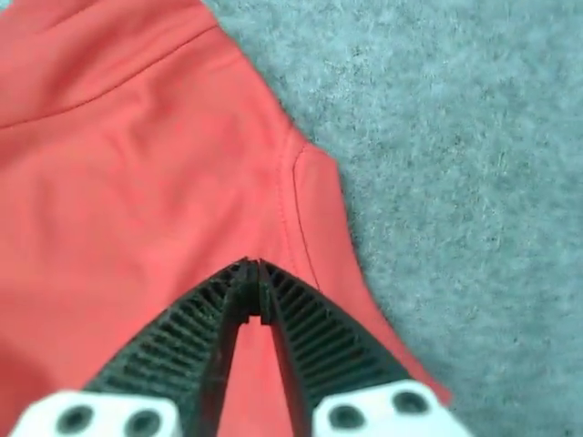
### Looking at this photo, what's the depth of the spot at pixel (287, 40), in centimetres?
18.0 cm.

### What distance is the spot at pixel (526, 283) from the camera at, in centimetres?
Roughly 17.3 cm from the viewpoint.

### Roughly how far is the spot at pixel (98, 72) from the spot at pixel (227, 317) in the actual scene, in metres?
Around 0.135 m, point to point.

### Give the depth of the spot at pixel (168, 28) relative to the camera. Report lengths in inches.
I'd say 7.2 in.

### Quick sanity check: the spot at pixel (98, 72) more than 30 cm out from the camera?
nope

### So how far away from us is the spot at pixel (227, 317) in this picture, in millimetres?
107 mm or so.

